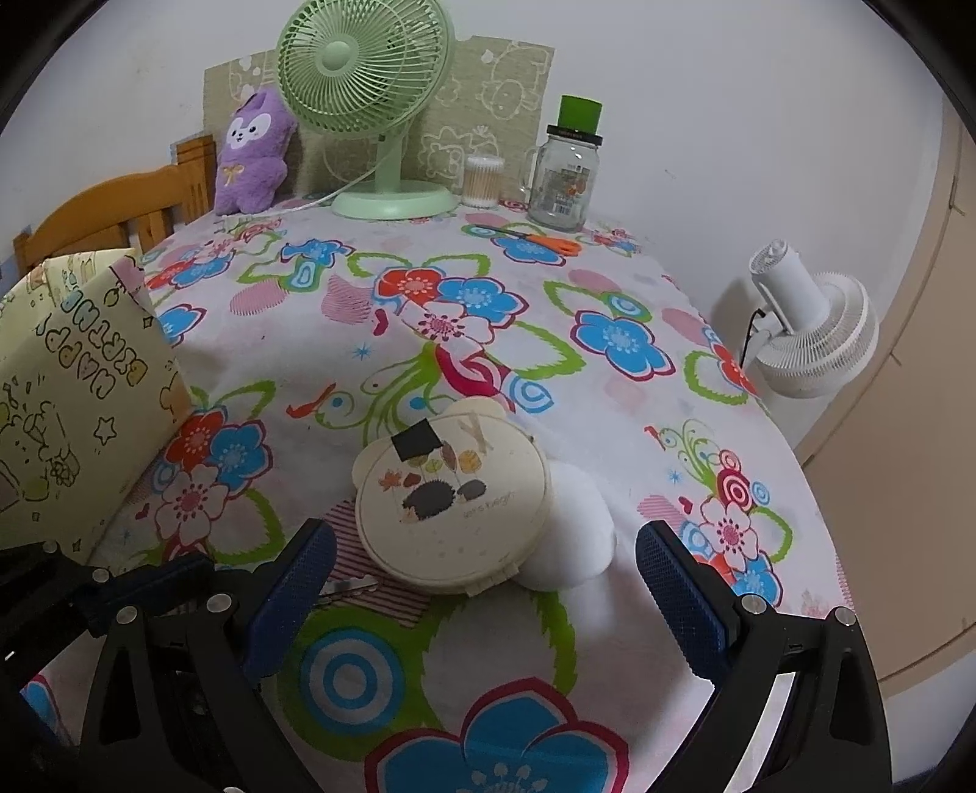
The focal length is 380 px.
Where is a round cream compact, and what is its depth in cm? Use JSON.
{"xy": [452, 518], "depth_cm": 12.3}
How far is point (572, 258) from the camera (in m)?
0.369
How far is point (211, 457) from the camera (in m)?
0.146
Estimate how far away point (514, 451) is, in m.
0.137
